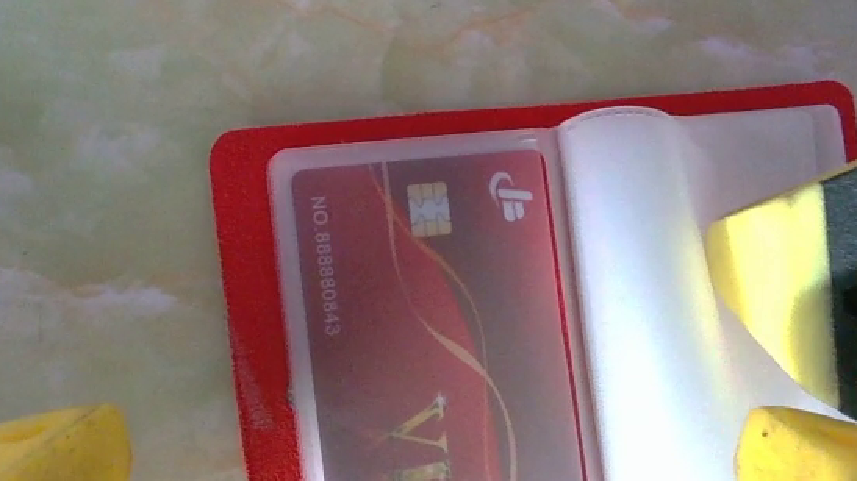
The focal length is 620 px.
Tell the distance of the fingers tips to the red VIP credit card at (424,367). 2.8cm
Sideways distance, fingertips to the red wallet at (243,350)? 3.7cm left
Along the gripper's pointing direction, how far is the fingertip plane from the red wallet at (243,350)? 2.2cm
